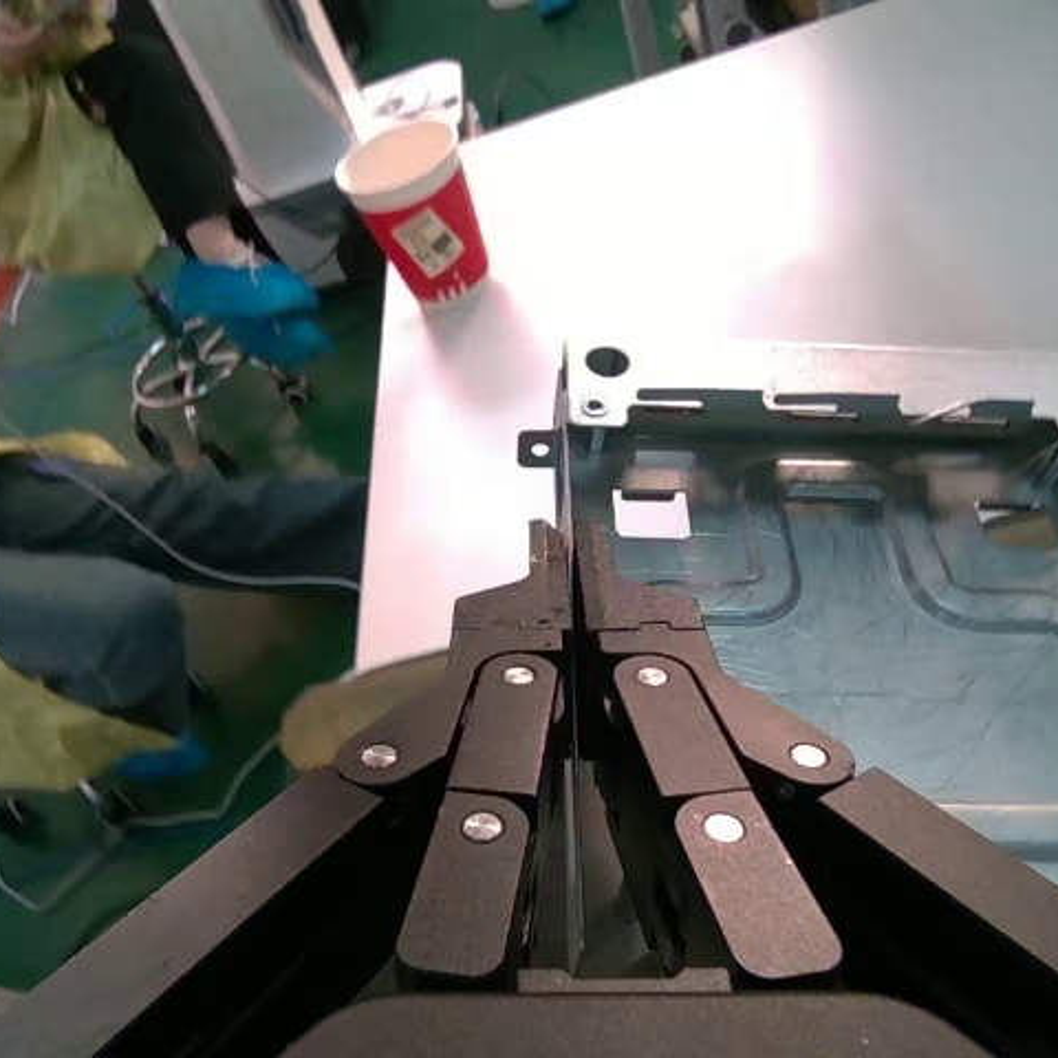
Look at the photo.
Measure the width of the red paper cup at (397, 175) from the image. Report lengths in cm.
I'd put it at 6.8 cm.

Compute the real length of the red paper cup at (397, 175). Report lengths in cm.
It's 11.9 cm long.

